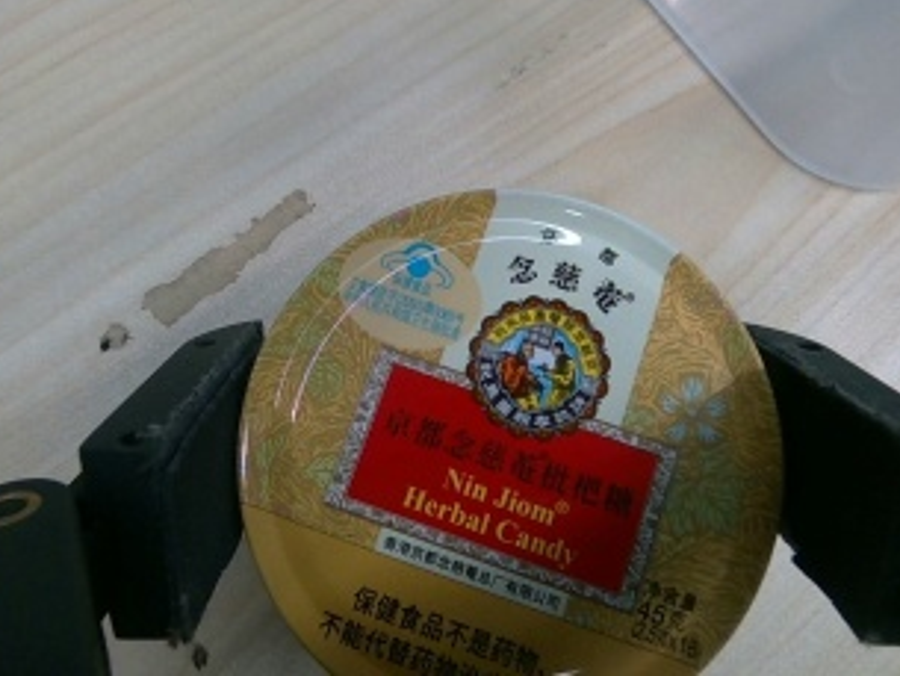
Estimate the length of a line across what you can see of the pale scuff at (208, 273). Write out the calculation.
Real size ~ 3.8 cm
Endpoints: (150, 314), (308, 205)
Size in pixels = sqrt((308 - 150)**2 + (314 - 205)**2) = 192 px
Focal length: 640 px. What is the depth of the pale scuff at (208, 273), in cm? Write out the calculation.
Distance from the camera = focal length * real size / size in pixels = 640 * 3.8 / 192 = 12.7 cm
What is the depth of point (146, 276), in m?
0.13
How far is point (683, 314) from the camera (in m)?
0.08
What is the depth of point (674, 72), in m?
0.14
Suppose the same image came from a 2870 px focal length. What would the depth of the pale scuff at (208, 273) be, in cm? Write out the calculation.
Distance from the camera = focal length * real size / size in pixels = 2870 * 3.8 / 192 = 56.8 cm
